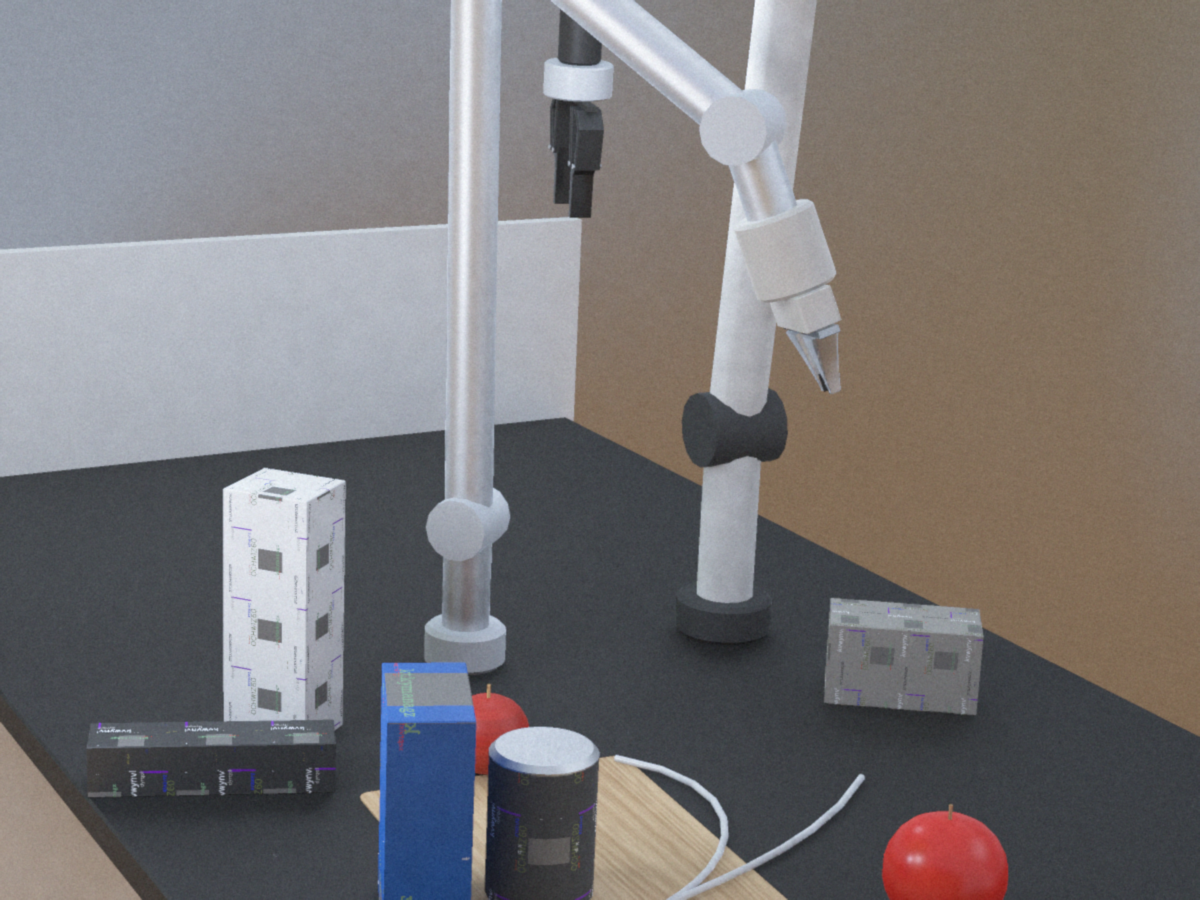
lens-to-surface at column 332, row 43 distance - 16.1ft
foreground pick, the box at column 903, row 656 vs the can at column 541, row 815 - the can
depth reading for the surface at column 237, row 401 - 8.5ft
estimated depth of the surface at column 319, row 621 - 5.8ft
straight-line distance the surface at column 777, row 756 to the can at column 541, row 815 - 1.2ft
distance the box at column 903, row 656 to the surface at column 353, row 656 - 1.5ft
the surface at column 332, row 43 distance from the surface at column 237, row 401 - 8.1ft
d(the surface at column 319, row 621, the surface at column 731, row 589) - 1.4ft
